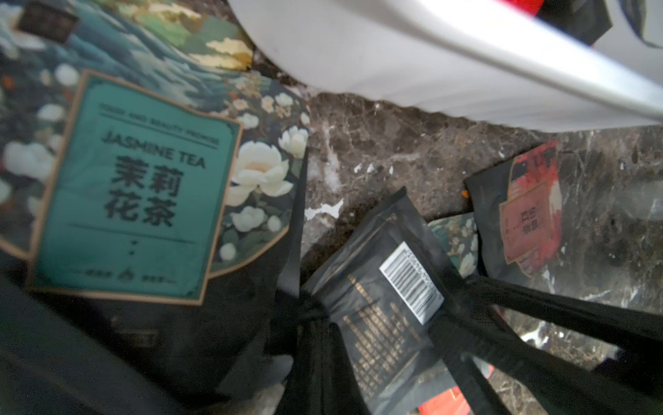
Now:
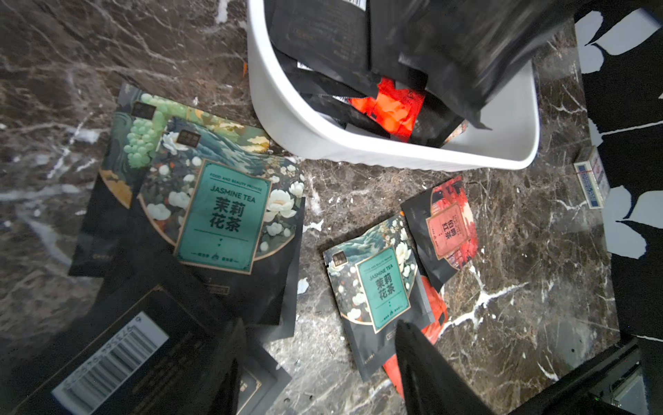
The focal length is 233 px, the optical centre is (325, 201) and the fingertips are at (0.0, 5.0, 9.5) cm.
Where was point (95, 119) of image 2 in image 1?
out of view
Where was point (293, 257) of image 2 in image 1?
[285, 265]
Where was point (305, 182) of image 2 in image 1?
[315, 134]
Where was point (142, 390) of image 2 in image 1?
out of view
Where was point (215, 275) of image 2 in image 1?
[128, 311]
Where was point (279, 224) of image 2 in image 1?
[258, 209]
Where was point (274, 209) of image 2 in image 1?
[247, 180]
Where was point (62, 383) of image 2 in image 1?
out of view
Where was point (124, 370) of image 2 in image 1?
out of view
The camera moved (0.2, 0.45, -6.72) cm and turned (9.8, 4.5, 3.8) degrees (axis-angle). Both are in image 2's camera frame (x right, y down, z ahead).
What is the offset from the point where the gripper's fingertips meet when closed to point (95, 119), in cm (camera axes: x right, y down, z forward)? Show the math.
Match in image 1: out of view, so can't triangulate
Depth: about 11.5 cm
Right of the camera: about -11.4 cm
Down from the camera: about -3.8 cm
From the fingertips = (right, down, depth) - fingertips = (-11.4, -3.8, 11.5) - (0.0, 5.0, 9.5) = (-11.4, -8.8, 2.0) cm
If I closed now, would that point be between the fingertips? no
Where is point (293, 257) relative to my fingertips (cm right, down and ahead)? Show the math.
Match in image 1: (285, 265)
Lens distortion: small
Corrected for the turn = (285, 265) rotated by (-9.8, -4.5, -3.8) degrees = (269, 315)
Shift in y = 315 - 257 = 58 px
Pixels from centre = 315 - 201 = 114 px
Depth = (focal length * move down - pixels from centre * move ahead) / shift = (233 * 0.45 - 114 * (-6.72)) / 58 = (104.85 - (-766.08)) / 58 = 870.93 / 58 = 15.0 cm
Right of the camera: about -2.1 cm
Down from the camera: about 3.4 cm
From the fingertips = (right, down, depth) - fingertips = (-2.1, 3.4, 15.0) - (0.0, 5.0, 9.5) = (-2.1, -1.6, 5.5) cm
If I closed now, would that point be between the fingertips? no
